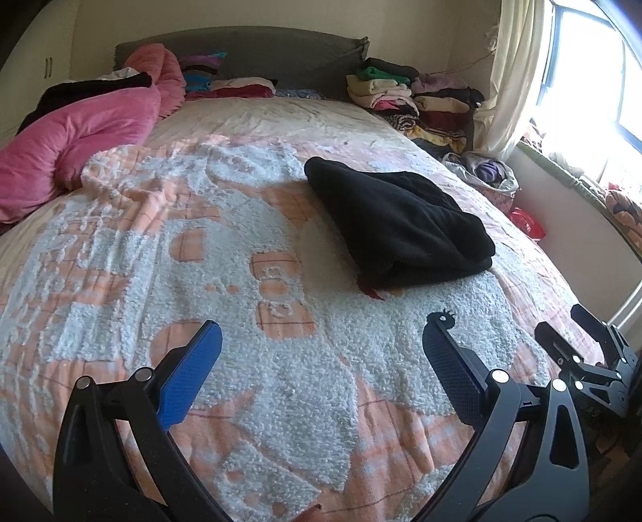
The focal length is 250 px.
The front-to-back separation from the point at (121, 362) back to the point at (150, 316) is 4.0 centimetres.
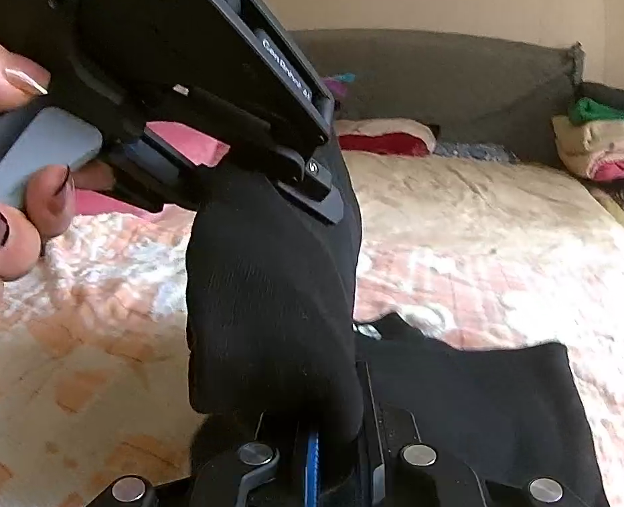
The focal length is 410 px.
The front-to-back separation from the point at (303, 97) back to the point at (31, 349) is 20.2 centimetres.
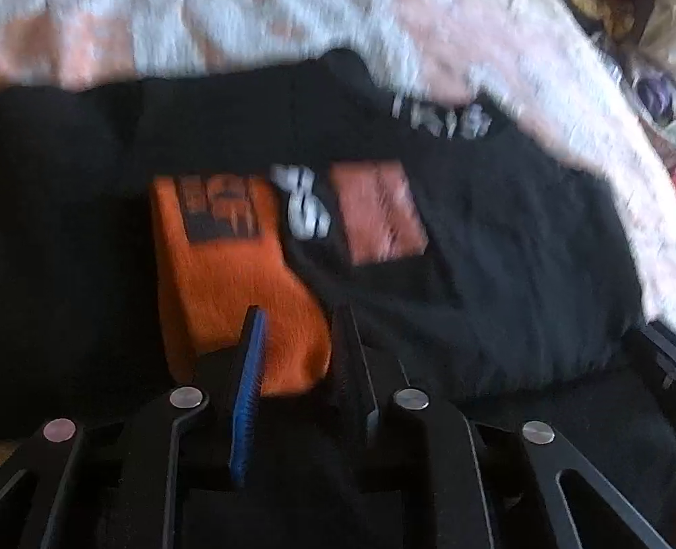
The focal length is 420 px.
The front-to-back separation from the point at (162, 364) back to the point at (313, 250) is 4.1 centimetres.
